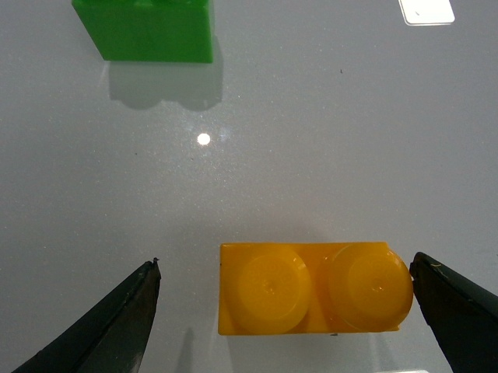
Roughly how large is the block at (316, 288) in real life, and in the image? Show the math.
Actual size ≈ 5.7 cm
Endpoints: (219, 289), (411, 288)
Apparent size = √((411 − 219)² + (289 − 288)²) = 192 px
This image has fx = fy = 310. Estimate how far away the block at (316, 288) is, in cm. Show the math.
Depth = focal length × actual size / apparent size = 310 × 5.7 / 192 = 9.2 cm
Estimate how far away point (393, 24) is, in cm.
20.4
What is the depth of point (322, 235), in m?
0.156
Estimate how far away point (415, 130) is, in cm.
17.9
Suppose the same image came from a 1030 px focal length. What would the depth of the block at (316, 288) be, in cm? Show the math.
Depth = focal length × actual size / apparent size = 1030 × 5.7 / 192 = 30.6 cm
